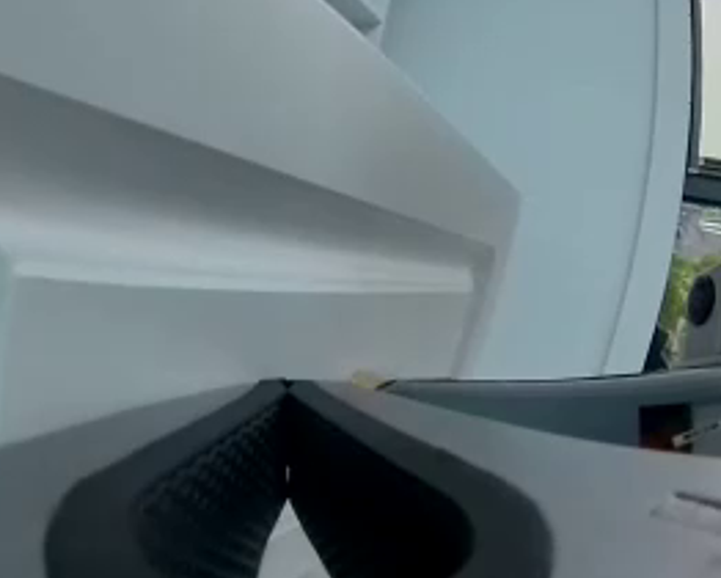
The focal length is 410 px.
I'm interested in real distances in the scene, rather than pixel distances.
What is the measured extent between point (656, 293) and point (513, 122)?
0.616m

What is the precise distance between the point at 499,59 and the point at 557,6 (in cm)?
25.8

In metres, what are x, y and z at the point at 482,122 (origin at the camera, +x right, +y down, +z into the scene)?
(0.392, -0.496, 1.211)

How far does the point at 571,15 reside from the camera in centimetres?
106.7

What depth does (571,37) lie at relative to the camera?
1.074 meters

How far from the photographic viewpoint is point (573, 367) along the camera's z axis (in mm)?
1112

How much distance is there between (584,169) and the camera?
3.566 ft

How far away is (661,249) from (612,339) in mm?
264

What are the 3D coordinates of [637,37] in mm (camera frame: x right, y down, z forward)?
(848, -676, 991)

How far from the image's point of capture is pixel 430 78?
1.280 m

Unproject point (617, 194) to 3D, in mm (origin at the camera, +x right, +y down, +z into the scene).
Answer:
(703, -224, 1050)

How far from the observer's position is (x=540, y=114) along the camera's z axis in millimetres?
1133

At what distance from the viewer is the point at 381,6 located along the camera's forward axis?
1011 millimetres

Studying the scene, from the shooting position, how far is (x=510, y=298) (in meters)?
1.189

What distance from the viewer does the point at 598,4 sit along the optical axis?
1.027m
